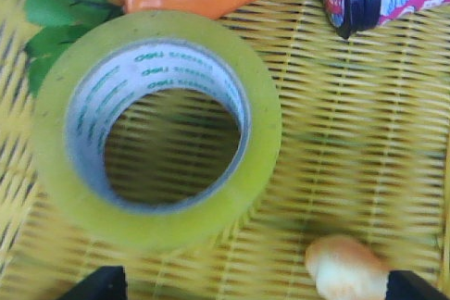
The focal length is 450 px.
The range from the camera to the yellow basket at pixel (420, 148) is 10 in.
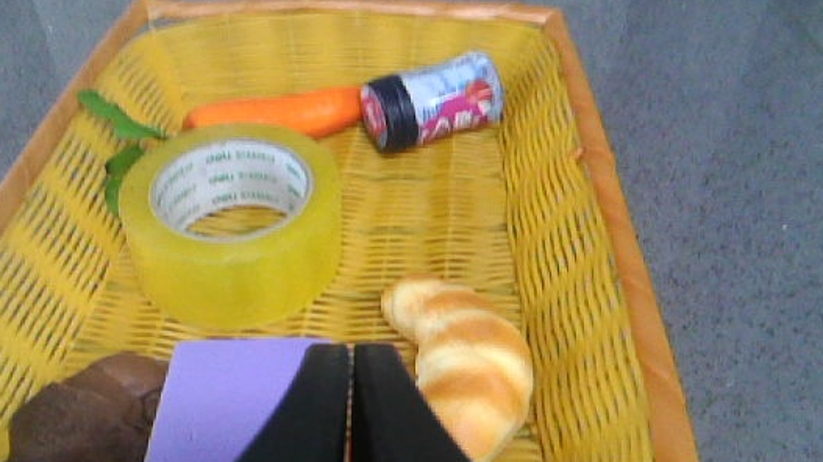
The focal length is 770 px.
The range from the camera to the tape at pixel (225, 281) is 14 in.
